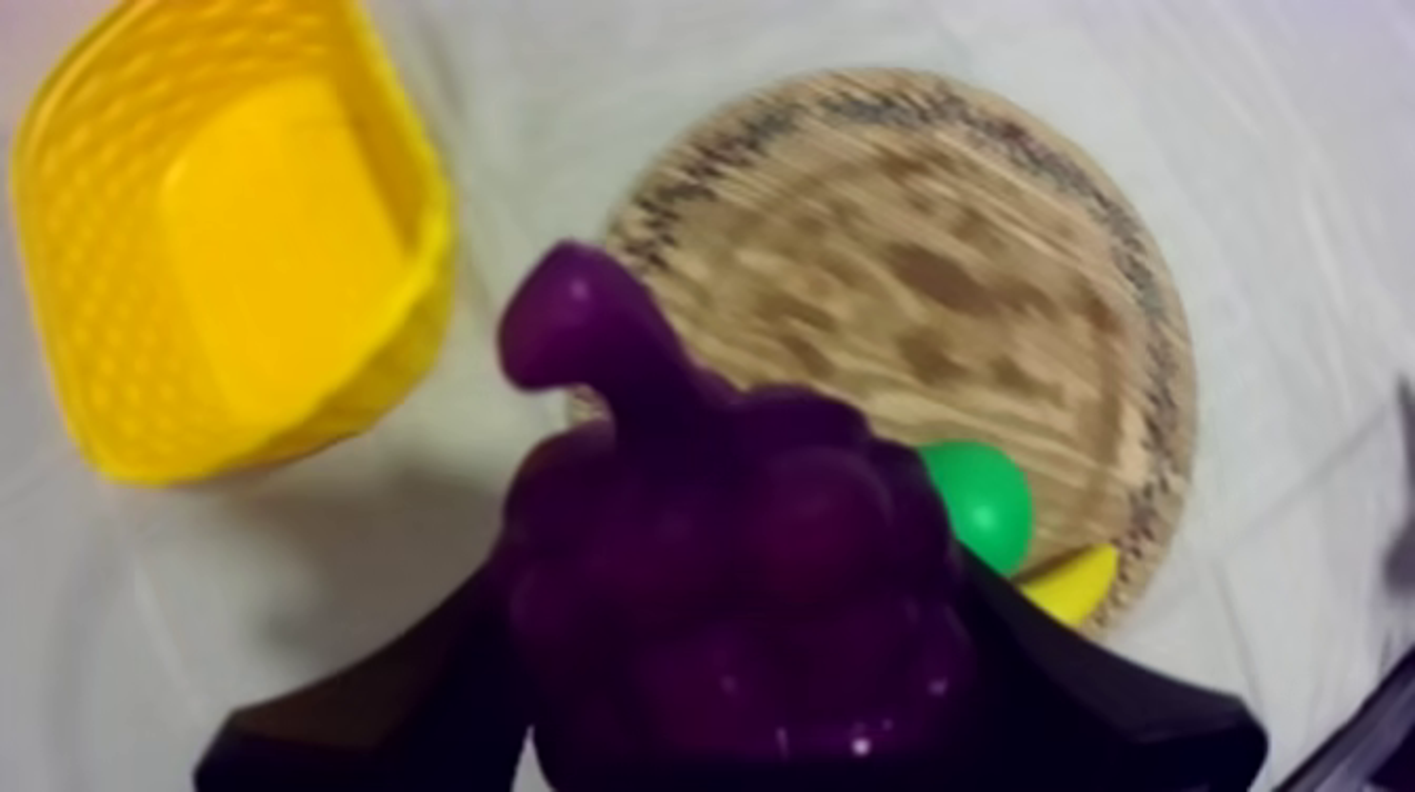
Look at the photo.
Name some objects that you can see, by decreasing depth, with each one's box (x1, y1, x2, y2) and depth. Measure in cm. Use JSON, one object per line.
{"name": "round woven placemat", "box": [606, 70, 1196, 632], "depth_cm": 39.6}
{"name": "yellow plastic basket", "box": [13, 0, 453, 484], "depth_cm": 37.6}
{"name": "yellow toy banana", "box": [1019, 543, 1118, 626], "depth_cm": 34.4}
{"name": "green ball", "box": [920, 442, 1034, 575], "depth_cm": 32.5}

